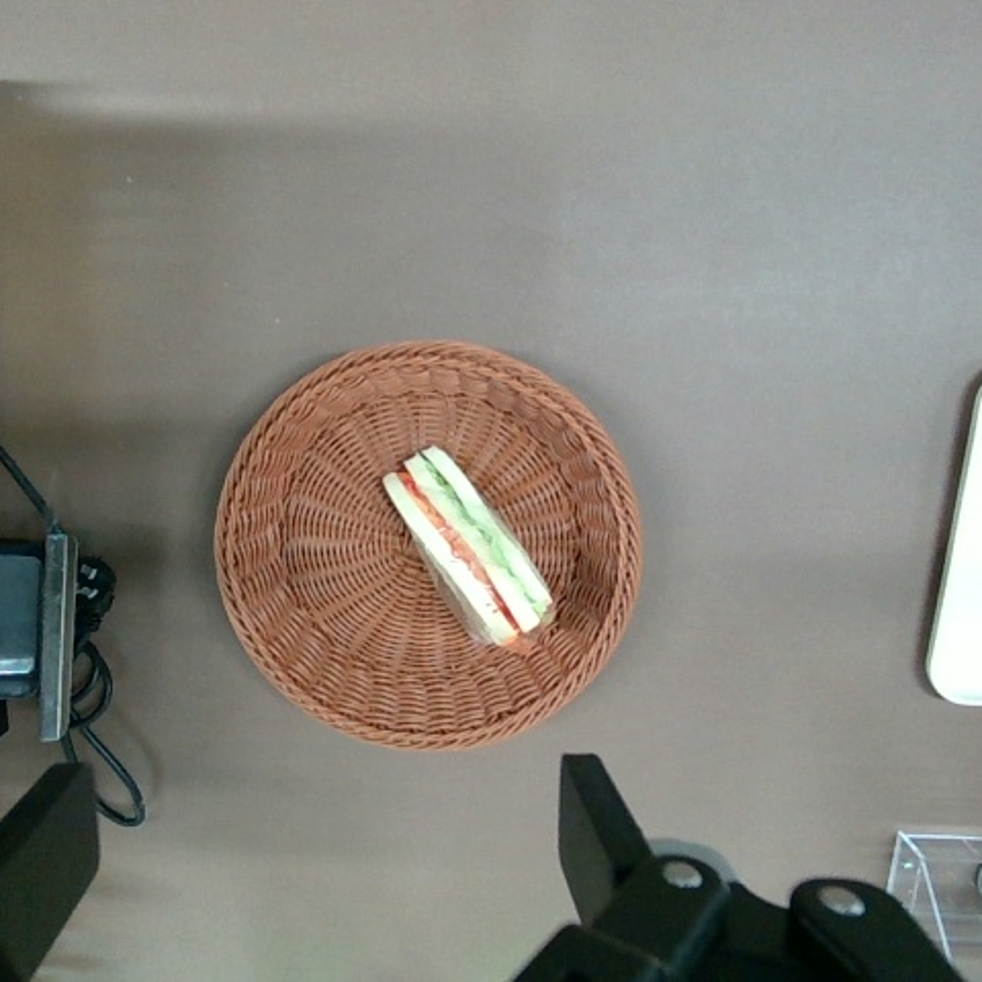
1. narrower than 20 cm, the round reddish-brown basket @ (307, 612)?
No.
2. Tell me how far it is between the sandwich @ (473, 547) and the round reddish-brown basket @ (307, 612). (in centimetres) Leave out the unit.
16.2
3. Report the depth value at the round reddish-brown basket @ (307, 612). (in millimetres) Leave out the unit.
597
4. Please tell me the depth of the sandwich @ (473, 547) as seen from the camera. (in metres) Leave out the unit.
0.502
